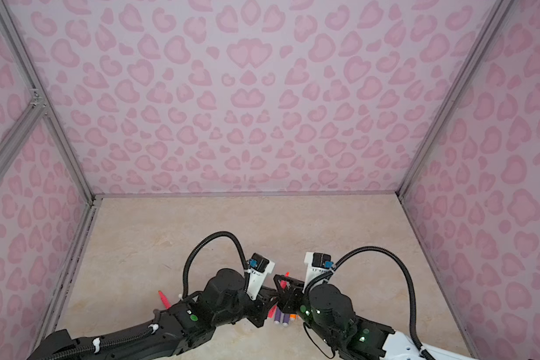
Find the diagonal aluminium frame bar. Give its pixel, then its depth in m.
(30, 119), 0.871 m
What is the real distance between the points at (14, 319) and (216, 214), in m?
0.671
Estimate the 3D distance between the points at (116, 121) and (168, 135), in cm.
16.6
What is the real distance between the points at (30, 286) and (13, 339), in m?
0.141
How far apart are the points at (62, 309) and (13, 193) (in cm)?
35.7
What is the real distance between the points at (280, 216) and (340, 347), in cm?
63.3
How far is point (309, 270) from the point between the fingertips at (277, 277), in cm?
10.9
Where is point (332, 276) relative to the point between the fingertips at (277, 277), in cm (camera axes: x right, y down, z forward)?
9.7, -2.0, -10.9
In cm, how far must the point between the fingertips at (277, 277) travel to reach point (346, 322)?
23.1
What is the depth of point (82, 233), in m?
1.167
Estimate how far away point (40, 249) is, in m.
0.982
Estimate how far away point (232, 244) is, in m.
0.651
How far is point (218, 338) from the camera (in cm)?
89.1
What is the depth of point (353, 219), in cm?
116.5
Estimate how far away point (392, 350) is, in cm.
54.7
